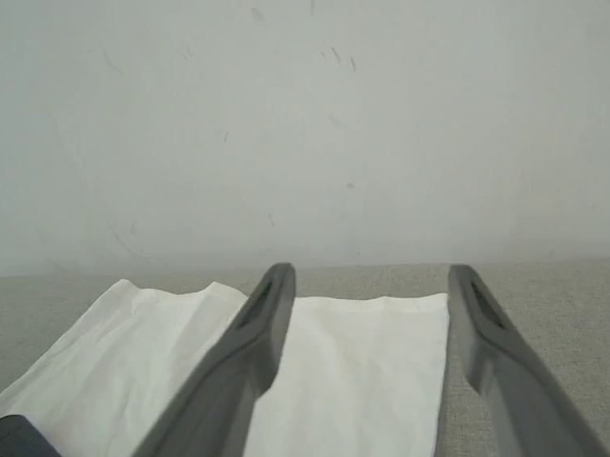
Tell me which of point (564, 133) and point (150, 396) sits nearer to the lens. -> point (150, 396)
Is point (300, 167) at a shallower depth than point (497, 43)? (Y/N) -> N
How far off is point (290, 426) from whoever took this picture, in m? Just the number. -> 0.252
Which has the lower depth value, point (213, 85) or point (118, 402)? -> point (118, 402)
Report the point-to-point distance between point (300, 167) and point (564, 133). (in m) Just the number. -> 0.333
